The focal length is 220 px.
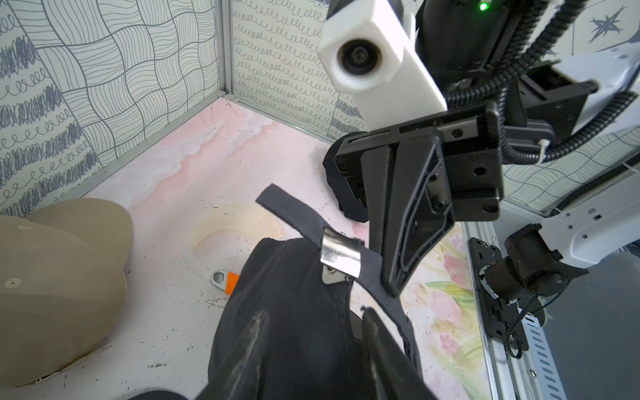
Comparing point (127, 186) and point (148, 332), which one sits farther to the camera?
point (127, 186)

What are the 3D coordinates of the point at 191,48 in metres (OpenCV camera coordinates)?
(-0.291, -0.320, 0.527)

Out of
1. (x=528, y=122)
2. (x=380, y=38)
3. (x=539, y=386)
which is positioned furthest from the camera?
(x=539, y=386)

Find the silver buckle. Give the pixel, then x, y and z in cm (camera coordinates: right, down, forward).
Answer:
[340, 255], at (1.1, 2.5, 9.8)

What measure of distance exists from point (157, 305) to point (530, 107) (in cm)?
44.8

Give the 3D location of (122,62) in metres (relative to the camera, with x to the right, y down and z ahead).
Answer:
(-0.335, -0.214, 0.388)

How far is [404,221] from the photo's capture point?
11.7 centimetres

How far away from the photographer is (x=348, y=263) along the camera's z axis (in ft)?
0.320

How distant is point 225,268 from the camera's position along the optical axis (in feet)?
1.154

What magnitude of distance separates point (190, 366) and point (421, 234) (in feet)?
1.003

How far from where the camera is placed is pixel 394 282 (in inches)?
4.36

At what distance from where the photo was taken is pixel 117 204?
1.206 ft

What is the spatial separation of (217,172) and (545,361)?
26.57 inches

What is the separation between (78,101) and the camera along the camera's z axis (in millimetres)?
347

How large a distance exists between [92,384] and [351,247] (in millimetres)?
341

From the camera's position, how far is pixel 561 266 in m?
0.325

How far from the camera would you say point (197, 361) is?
27.6 cm

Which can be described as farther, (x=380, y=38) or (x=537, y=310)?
(x=537, y=310)
